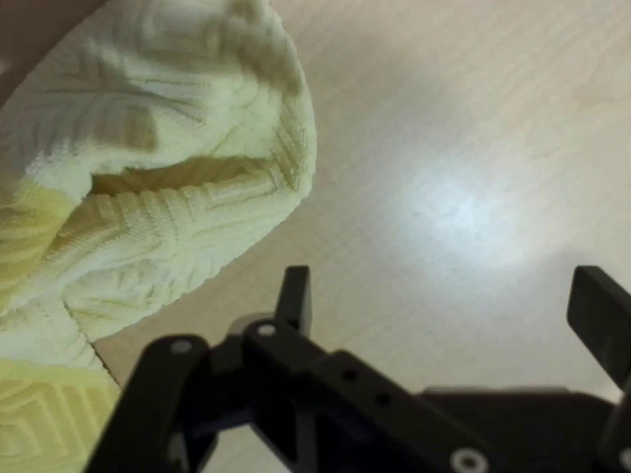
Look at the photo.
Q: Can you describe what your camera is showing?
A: A crumpled pale yellow textured cloth lies on the left of a light wood-look surface, with black gripper parts along the bottom and right edge.
Q: In the actual world, the spot at column 14, row 86 is how far from the towel at column 146, row 230, in mm?
A: Roughly 105 mm.
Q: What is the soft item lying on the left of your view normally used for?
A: Drying or wiping things
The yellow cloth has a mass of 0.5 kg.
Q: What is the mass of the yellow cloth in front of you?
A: The yellow cloth has a mass of 0.5 kg.
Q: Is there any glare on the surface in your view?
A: Yes, a bright patch of light reflects off the surface on the right side.
Q: Which is closer: the towel at column 146, row 230, the spot at column 238, row 265?
A: It's the towel at column 146, row 230.
